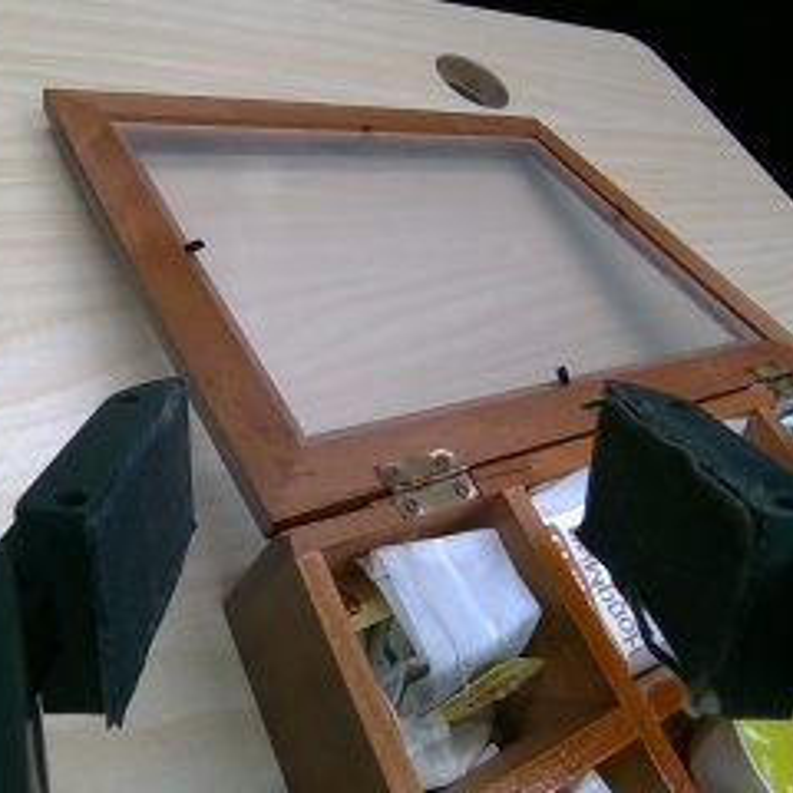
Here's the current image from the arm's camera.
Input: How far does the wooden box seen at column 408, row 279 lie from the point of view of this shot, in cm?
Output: The camera is 29.8 cm from the wooden box seen at column 408, row 279.
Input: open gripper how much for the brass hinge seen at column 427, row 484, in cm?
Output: Around 1.4 cm across.
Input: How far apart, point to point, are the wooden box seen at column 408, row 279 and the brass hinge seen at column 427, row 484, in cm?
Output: Close to 13.9 cm.
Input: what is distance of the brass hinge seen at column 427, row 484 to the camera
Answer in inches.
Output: Close to 7.0 in.
